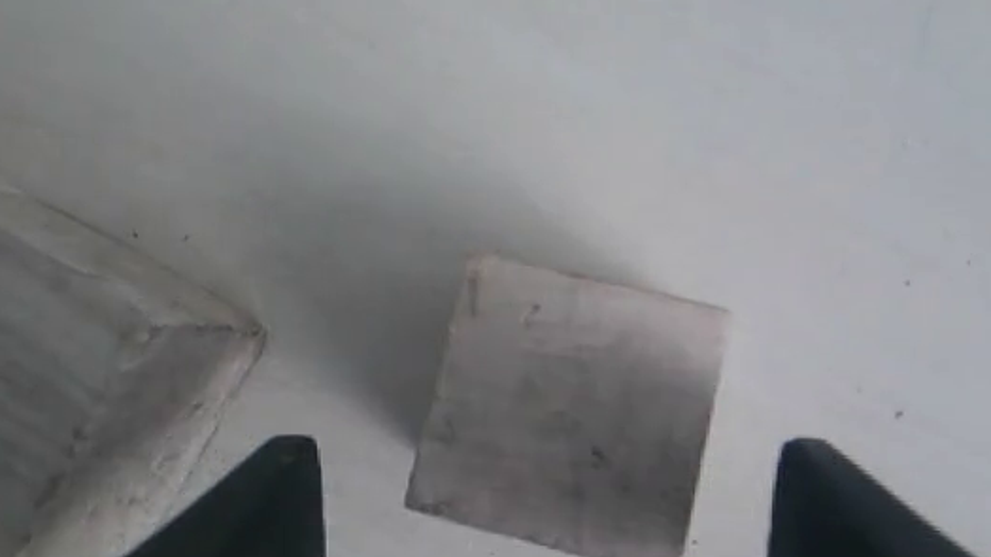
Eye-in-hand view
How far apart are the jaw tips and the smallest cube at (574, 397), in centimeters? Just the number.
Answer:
1.6
